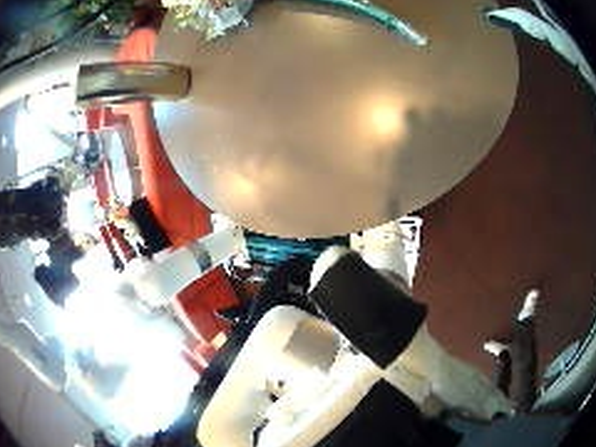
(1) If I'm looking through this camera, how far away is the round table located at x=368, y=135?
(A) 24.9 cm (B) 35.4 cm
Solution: A
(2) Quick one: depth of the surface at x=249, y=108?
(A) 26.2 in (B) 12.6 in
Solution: B
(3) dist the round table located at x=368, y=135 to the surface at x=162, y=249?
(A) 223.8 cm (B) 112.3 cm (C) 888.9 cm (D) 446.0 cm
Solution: B
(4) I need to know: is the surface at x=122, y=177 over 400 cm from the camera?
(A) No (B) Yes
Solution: A
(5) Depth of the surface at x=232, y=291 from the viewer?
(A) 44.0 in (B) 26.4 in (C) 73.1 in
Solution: C
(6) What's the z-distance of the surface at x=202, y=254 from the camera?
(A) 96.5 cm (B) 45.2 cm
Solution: B
